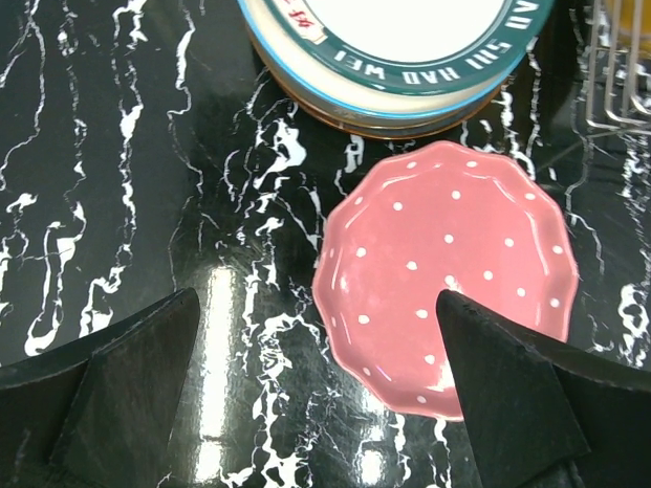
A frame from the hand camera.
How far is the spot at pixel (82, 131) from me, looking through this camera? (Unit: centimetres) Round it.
32 centimeters
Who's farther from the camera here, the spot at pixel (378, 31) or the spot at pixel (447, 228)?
the spot at pixel (447, 228)
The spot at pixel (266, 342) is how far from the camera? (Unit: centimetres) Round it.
32 centimeters
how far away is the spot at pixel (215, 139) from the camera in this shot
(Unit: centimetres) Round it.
32 centimeters
